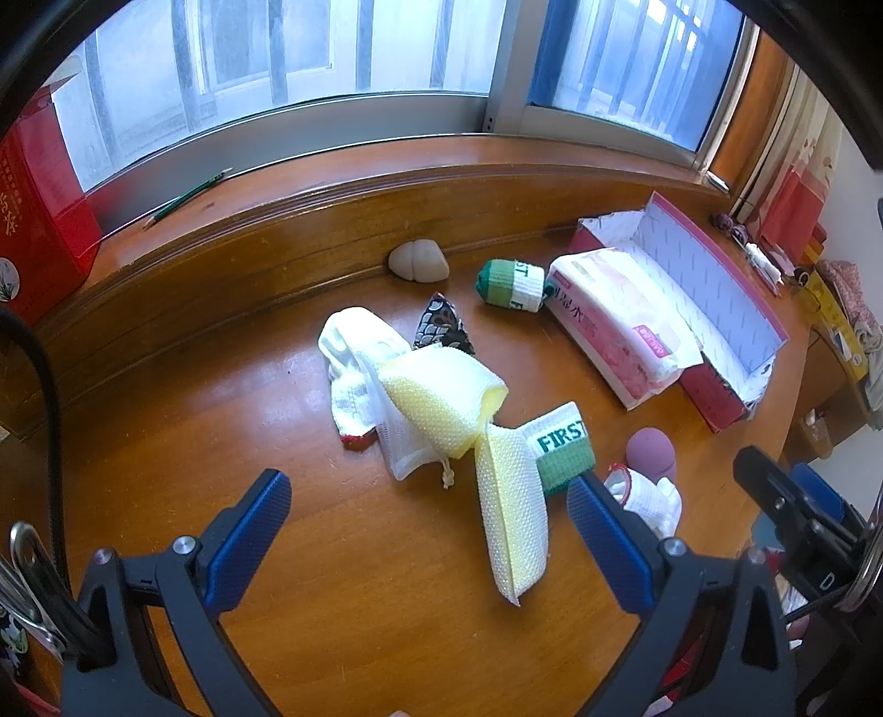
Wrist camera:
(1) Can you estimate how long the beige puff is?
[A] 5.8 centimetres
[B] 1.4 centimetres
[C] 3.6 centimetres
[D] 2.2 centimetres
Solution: A
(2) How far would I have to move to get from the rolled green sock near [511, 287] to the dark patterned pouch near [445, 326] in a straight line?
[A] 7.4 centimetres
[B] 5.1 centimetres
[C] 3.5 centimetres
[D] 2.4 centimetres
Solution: A
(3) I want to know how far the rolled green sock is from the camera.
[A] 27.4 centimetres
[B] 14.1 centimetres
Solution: A
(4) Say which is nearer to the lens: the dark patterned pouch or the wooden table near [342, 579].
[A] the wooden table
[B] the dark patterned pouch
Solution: A
